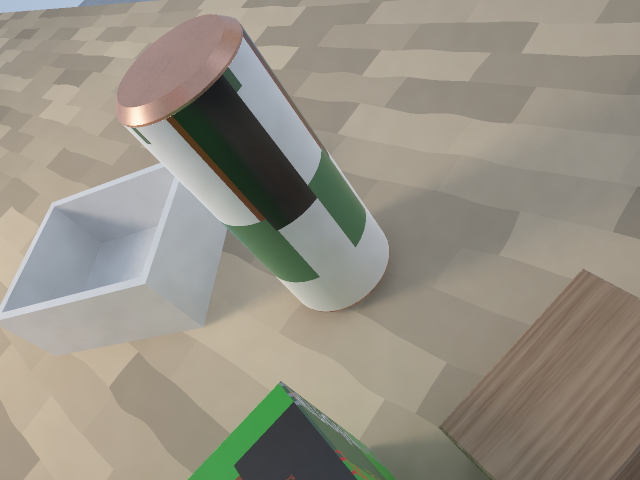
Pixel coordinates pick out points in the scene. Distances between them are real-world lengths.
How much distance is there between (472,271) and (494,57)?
0.470 feet

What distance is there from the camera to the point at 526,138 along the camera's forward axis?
0.889ft

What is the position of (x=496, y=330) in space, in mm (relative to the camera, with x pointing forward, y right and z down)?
(221, 70, 36)

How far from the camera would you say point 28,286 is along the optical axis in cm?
34.2

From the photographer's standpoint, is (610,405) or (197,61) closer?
(610,405)

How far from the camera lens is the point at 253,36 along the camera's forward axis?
19.20 inches

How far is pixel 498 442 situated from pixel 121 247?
0.975 ft

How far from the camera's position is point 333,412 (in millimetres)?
235

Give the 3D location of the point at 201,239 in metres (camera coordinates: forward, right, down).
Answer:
(0.319, -0.068, 0.000)

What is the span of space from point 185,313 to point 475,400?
16.9cm

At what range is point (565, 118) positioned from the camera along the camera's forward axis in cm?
26.7

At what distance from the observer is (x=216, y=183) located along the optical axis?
196 mm

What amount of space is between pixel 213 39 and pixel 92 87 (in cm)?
49.2

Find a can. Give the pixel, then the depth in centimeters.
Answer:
(253, 160), 19.2 centimeters

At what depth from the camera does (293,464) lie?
0.154 meters

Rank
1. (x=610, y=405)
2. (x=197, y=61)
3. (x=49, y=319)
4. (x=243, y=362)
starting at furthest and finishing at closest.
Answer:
1. (x=49, y=319)
2. (x=243, y=362)
3. (x=197, y=61)
4. (x=610, y=405)

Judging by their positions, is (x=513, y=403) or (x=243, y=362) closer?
(x=513, y=403)

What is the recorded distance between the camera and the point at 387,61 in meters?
0.366
